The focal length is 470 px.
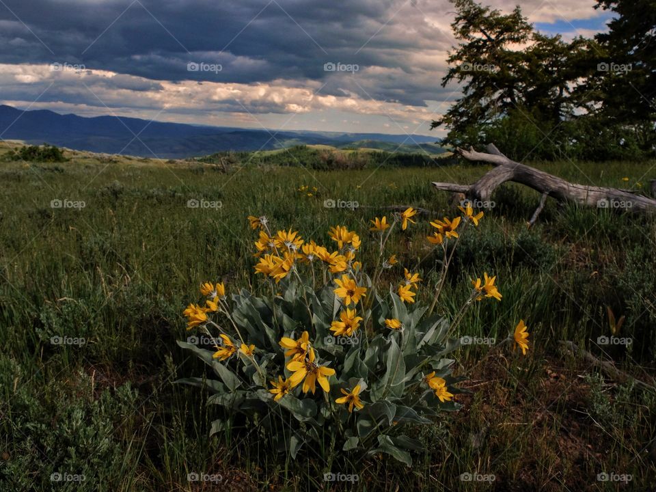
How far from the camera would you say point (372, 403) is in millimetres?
2115

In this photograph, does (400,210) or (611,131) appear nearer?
(400,210)

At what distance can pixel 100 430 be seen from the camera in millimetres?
2189

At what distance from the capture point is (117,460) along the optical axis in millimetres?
2133

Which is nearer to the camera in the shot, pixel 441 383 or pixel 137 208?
pixel 441 383

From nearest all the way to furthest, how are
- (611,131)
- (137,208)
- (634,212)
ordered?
1. (634,212)
2. (137,208)
3. (611,131)

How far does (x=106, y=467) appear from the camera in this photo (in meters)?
2.13

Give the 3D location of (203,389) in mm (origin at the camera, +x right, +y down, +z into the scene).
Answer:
(-670, 773, 2512)

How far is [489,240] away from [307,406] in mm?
3076

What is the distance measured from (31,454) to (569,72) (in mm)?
26959

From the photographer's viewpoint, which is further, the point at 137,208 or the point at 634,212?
the point at 137,208

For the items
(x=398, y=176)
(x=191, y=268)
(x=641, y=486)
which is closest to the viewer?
(x=641, y=486)

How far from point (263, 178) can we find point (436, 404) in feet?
27.4

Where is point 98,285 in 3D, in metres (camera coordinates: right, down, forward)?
(-1.79, 0.31, 3.64)

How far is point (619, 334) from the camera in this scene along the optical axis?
3486mm

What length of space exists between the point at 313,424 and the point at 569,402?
66.1 inches

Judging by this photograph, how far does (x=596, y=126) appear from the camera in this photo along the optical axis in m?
20.3

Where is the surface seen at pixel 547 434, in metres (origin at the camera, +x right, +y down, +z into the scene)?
(1.20, 1.03, 2.56)

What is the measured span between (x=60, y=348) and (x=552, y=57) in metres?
27.3

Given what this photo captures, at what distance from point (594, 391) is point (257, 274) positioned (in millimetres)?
2602

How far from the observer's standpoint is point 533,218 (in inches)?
227

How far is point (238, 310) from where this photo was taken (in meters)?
2.52

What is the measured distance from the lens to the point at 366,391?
222 cm
